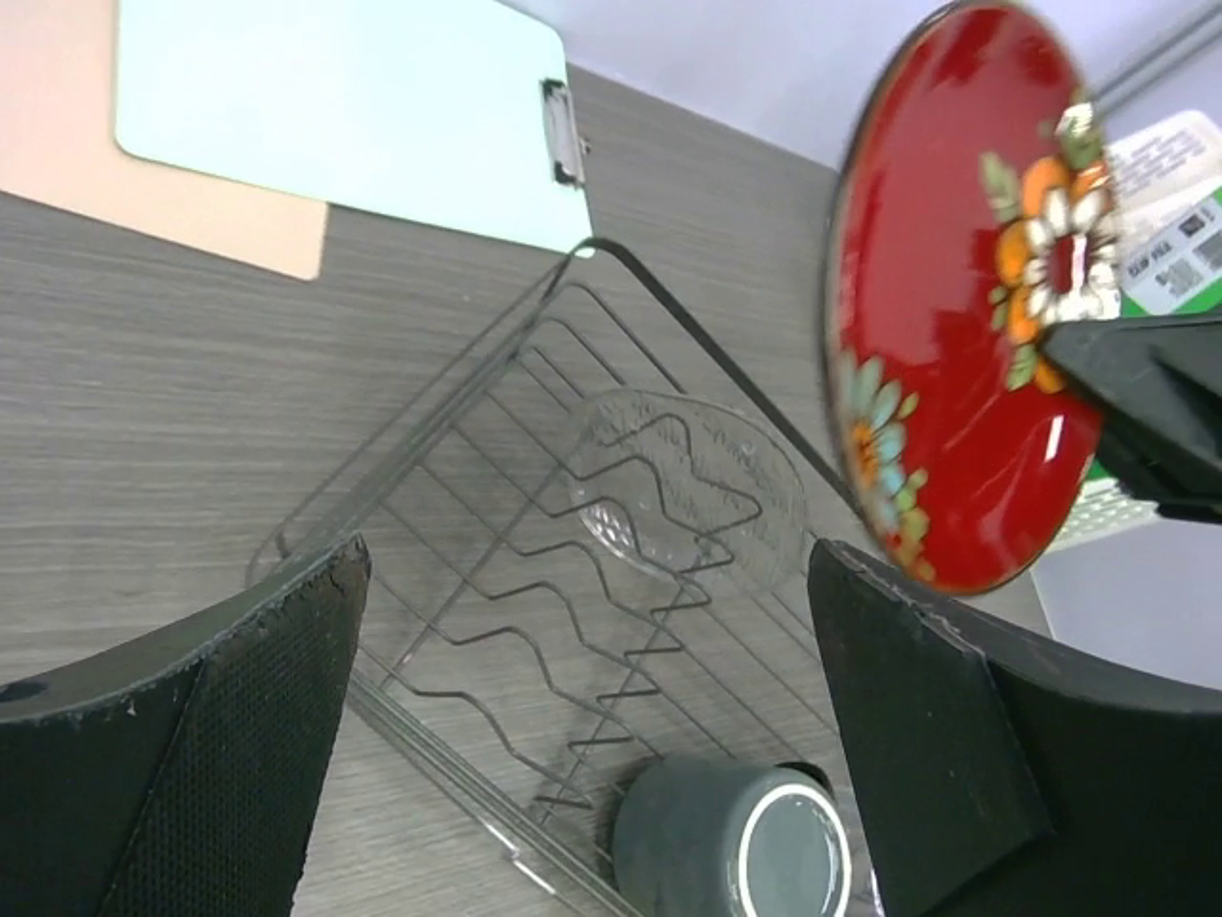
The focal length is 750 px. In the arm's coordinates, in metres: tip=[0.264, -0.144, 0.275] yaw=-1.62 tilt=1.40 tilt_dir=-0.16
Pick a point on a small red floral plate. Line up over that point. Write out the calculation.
Small red floral plate: pixel (974, 224)
Where the gripper would land: (307, 729)
Offset right in the picture ≈ 0.100 m
Offset up in the picture ≈ 0.106 m
Picture right, in the arm's axes = (cos(yaw), sin(yaw)) = (cos(-1.62), sin(-1.62)) = (-0.049, -0.999)
Picture up, in the arm's axes = (-sin(yaw), cos(yaw)) = (0.999, -0.049)
Move = offset right * picture right + offset up * picture up = 0.100 * (-0.049, -0.999) + 0.106 * (0.999, -0.049) = (0.101, -0.105) m
Target = tip + move = (0.264, -0.144) + (0.101, -0.105) = (0.365, -0.249) m
Length of the move = sqrt(0.101^2 + (-0.105)^2) = 0.146 m
Lined up before moving (within 0.02 m)? 0.146 >= 0.02, so no
